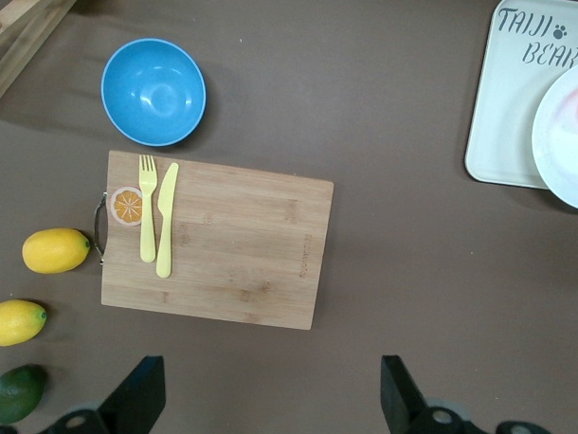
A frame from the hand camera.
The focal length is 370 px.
- Which is the more distant of the lemons near [54, 251] and point [400, 393]? Reply in plain English.
- The lemons near [54, 251] is the farther one.
- Estimate the true distance between the lemons near [54, 251] and point [177, 145]. Reply in plain English.
- roughly 22.4 centimeters
- Estimate depth: point [539, 254]. Reply in plain English.
- 57.7 centimeters or so.
- What distance separates point [102, 259] from point [539, 254]? Reply in plain English.
- I'd say 68.5 centimeters.
- Would you say point [89, 248] lies more than 40 centimeters from where the camera is?
- Yep.
- What's the z-distance of point [484, 13] from the camera? Reply in plain English.
- Looks like 52.3 centimeters.
